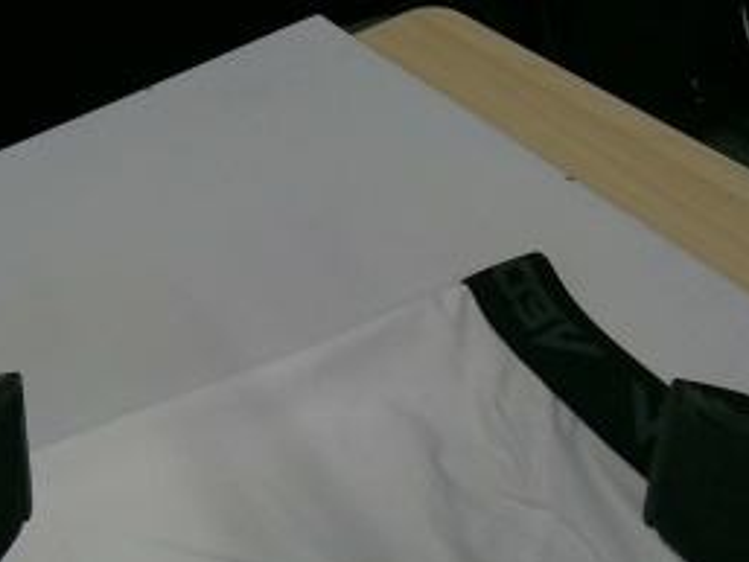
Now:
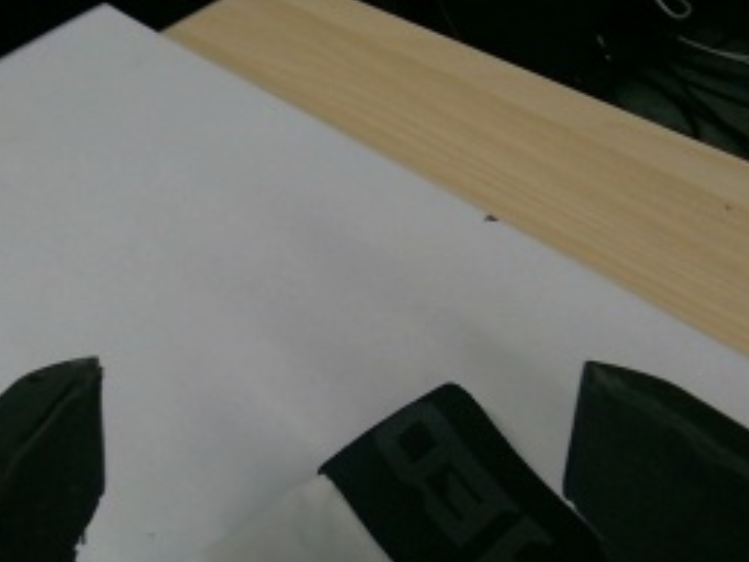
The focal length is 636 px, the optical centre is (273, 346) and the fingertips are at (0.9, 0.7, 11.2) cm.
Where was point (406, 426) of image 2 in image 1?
[510, 267]
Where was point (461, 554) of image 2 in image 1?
[532, 333]
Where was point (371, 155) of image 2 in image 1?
[497, 132]
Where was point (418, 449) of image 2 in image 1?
[514, 280]
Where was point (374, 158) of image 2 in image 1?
[499, 134]
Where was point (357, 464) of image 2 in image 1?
[481, 282]
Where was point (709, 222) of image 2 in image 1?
[715, 204]
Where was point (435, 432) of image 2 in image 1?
[526, 272]
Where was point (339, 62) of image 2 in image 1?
[476, 72]
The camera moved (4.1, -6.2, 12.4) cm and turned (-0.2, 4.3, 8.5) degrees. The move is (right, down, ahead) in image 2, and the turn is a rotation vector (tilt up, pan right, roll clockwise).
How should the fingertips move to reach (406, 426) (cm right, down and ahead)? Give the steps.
Same point in image 1: (510, 267)
Lens distortion: small
With the camera's turn undone = (510, 267) rotated by (0.2, -4.3, -8.5) degrees = (443, 237)
Disparity in y = 237 - 426 = -189 px
Pixels from centre = 237 - 346 = -109 px
Depth = (focal length * move down - pixels from centre * move ahead) / disparity = (636 * (-6.2) - (-109) * 12.4) / (-189) = (-3943.2 - (-1351.6)) / (-189) = -2591.6 / (-189) = 13.7 cm
Right of the camera = (x - centre x) * depth / focal length = (406 - 273) * 13.7 / 636 = 2.9 cm
Down from the camera = (y - centre y) * depth / focal length = (426 - 346) * 13.7 / 636 = 1.7 cm
Offset = (right, down, depth) - fingertips = (2.9, 1.7, 13.7) - (0.9, 0.7, 11.2) = (2.0, 1.0, 2.5) cm
Between the fingers? no
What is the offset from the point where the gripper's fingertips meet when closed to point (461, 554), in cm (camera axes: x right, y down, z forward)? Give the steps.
Same point in image 1: (532, 333)
Lens distortion: small
With the camera's turn undone = (532, 333) rotated by (0.2, -4.3, -8.5) degrees = (473, 298)
Disparity in y = 298 - 554 = -256 px
Pixels from centre = 298 - 346 = -48 px
Depth = (focal length * move down - pixels from centre * move ahead) / disparity = (636 * (-6.2) - (-48) * 12.4) / (-256) = (-3943.2 - (-595.2)) / (-256) = -3348 / (-256) = 13.1 cm
Right of the camera = (x - centre x) * depth / focal length = (461 - 273) * 13.1 / 636 = 3.9 cm
Down from the camera = (y - centre y) * depth / focal length = (554 - 346) * 13.1 / 636 = 4.3 cm
Offset = (right, down, depth) - fingertips = (3.9, 4.3, 13.1) - (0.9, 0.7, 11.2) = (3.0, 3.6, 1.9) cm
Between the fingers? no
